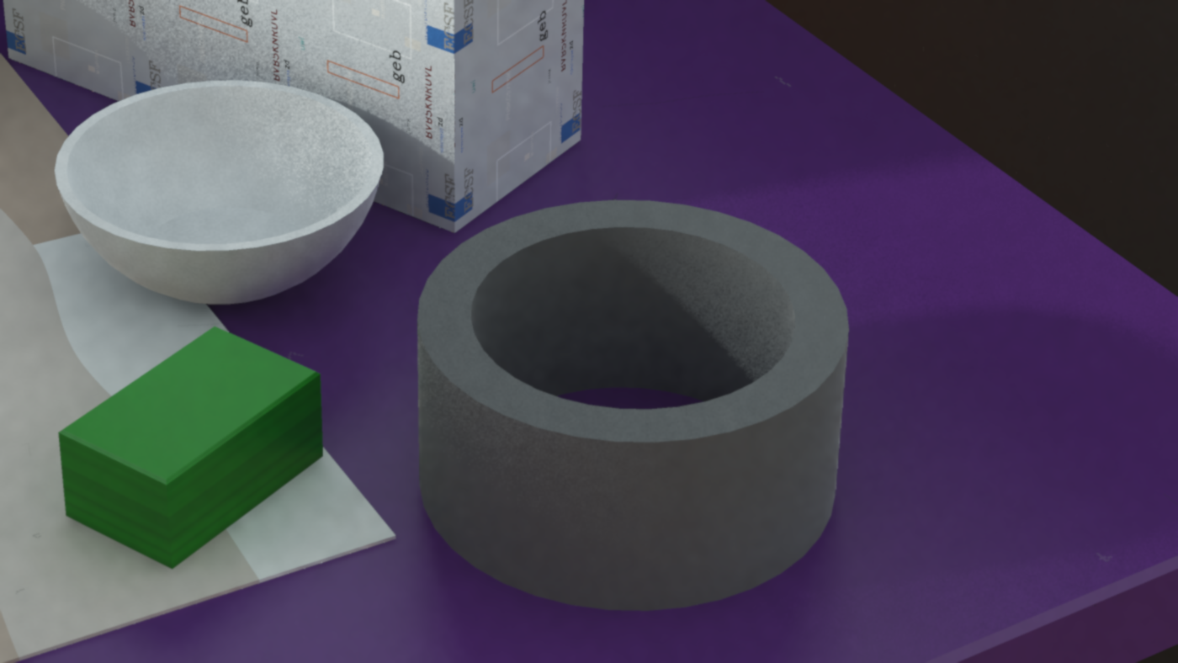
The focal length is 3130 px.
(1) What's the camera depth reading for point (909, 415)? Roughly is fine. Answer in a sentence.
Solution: The distance from the camera to point (909, 415) comes out to 0.78 m.
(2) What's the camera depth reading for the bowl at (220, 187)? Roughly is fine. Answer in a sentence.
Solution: The distance from the camera to the bowl at (220, 187) comes out to 0.85 m.
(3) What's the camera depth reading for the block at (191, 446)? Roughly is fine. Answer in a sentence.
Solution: The distance from the camera to the block at (191, 446) comes out to 0.72 m.
